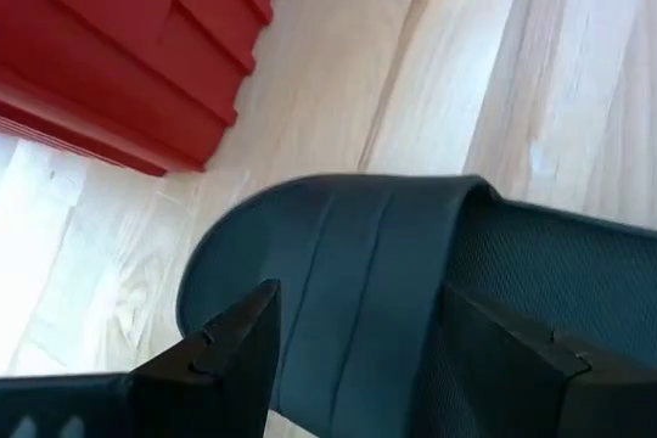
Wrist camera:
Q1. how far should the hand go to the side and up or down to be in front of the black slide at (364, 241)
A1. Right: 0.3 centimeters, then up: 0.6 centimeters.

Q2. What's the approach distance from the fingertips to the black slide at (364, 241)?
A2. 2.1 centimeters.

